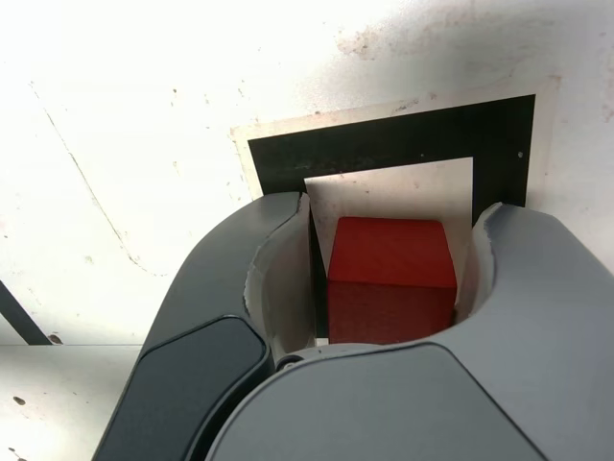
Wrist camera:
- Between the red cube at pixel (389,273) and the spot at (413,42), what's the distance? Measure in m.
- about 0.072 meters
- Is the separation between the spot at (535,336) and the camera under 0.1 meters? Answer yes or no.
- yes
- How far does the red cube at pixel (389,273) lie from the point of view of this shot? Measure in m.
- about 0.120 meters
